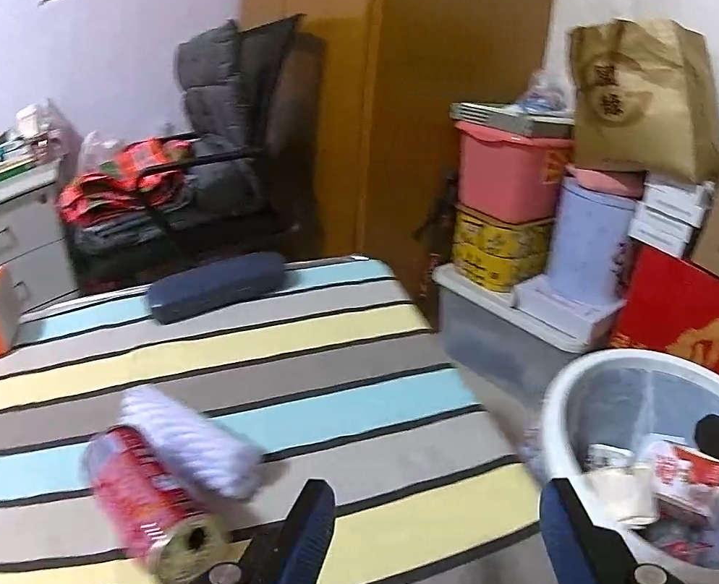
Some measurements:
Prompt: Please tell me the depth of the spot at pixel (x=674, y=100) as seen from the camera. Answer in meters.
Response: 0.571

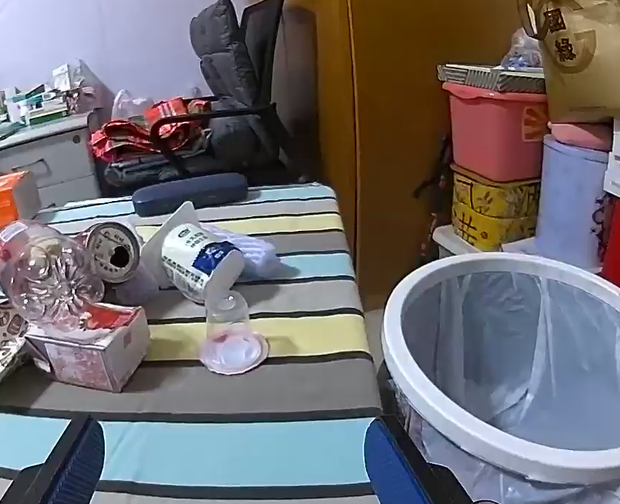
Prompt: Please tell me the depth of the spot at pixel (x=337, y=404) as seen from the camera. Answer in meters.
Response: 0.241

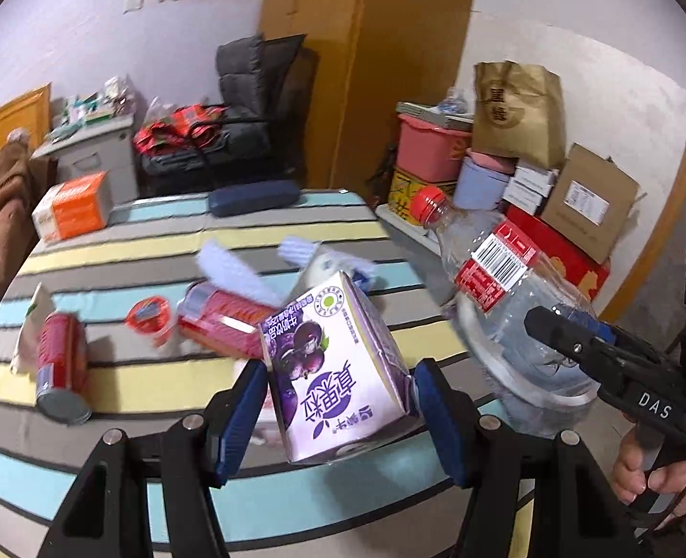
Prompt: Please tell me the depth of the spot at pixel (x=508, y=66) as seen from the camera. Answer in meters.
Response: 0.542

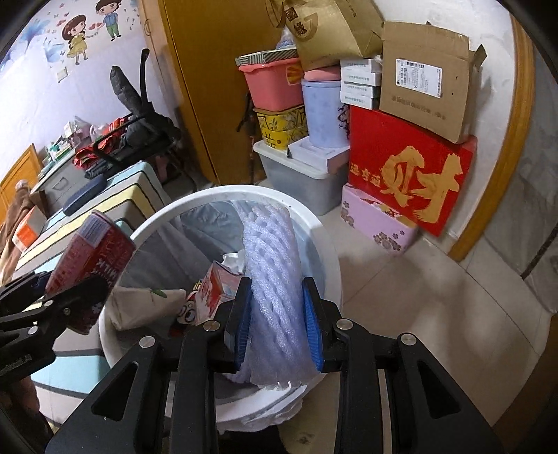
Prompt: Please tell me the depth of the spot at pixel (x=397, y=129) as seen from the camera. Answer in meters.
Response: 0.455

